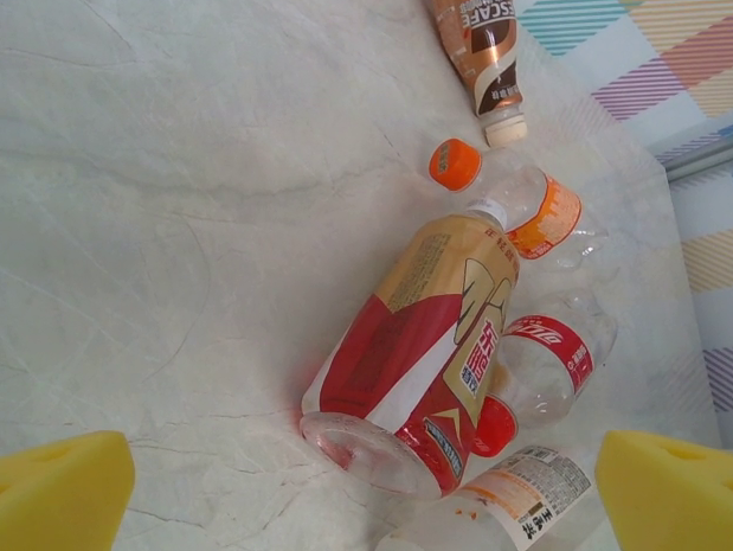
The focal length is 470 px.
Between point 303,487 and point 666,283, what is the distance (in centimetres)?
58.6

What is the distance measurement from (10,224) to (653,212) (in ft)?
2.37

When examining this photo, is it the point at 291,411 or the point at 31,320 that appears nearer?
the point at 31,320

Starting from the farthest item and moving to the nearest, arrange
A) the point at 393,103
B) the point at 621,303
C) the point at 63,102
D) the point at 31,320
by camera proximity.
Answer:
the point at 621,303
the point at 393,103
the point at 63,102
the point at 31,320

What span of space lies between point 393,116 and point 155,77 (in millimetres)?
161

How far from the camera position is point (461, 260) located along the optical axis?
0.761 ft

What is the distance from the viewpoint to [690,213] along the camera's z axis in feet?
2.42

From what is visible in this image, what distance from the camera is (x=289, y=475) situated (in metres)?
0.21

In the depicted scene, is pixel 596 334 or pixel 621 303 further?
pixel 621 303

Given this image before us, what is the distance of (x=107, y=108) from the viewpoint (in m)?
0.20

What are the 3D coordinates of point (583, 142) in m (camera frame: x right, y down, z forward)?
(0.253, -0.155, 0.545)

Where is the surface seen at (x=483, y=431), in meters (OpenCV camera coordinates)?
(0.062, 0.083, 0.246)

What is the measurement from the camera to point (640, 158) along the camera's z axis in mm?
668

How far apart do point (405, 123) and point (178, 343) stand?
22.1 centimetres

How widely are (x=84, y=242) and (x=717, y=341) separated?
785mm

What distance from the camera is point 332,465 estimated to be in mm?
224

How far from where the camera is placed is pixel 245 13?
0.26m

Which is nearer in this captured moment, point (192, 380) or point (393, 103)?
point (192, 380)

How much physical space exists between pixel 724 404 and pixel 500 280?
0.60 m

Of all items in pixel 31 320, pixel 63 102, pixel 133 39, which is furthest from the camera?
pixel 133 39

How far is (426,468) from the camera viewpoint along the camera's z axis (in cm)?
17.7

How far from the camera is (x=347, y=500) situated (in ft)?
0.73

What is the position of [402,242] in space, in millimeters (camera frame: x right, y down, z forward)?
(22, -21, 296)
